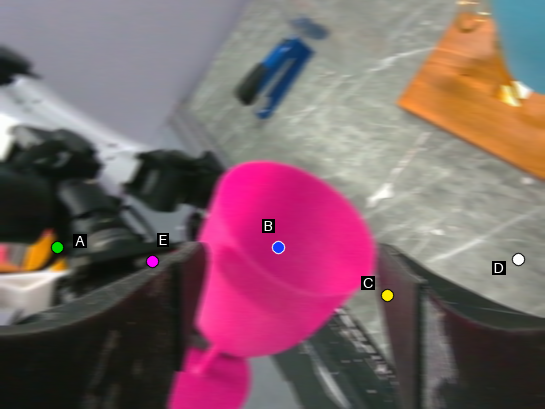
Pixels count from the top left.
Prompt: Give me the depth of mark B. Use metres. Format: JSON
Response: {"value_m": 0.207}

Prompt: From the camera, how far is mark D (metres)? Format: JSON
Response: {"value_m": 0.311}

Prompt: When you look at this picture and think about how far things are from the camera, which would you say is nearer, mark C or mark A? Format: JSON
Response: {"value": "mark C"}

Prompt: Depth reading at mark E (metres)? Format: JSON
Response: {"value_m": 0.293}

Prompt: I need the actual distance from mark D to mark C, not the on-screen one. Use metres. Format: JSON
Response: {"value_m": 0.263}

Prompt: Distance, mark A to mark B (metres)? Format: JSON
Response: {"value_m": 0.215}

